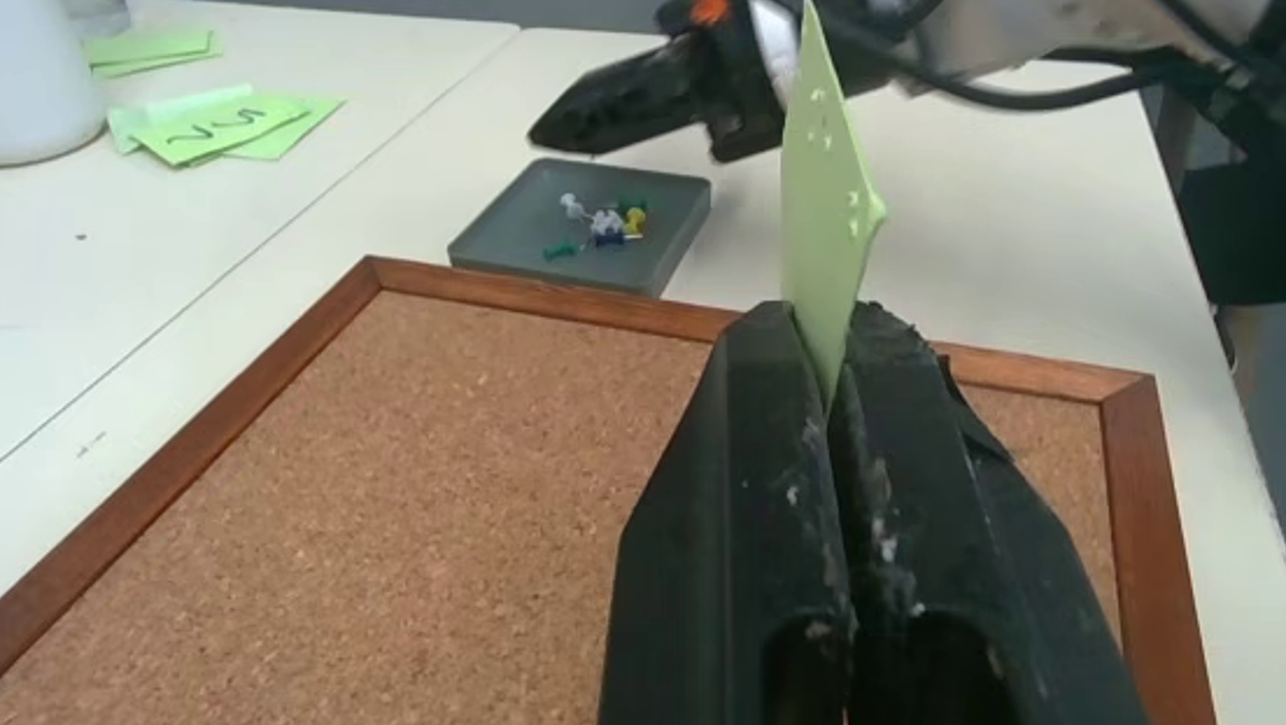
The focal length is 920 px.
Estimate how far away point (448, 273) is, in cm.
35.8
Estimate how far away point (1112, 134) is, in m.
0.480
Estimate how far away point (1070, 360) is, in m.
0.307
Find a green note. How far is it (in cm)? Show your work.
Position in the image: (192, 138)
Edges: (153, 149), (302, 103)
Size in the image = √((302 − 153)² + (149 − 103)²) = 156 px
True size ≈ 8.3 cm
Distance = focal length × true size ÷ size in the image = 920 × 8.3 ÷ 156 = 48.9 cm
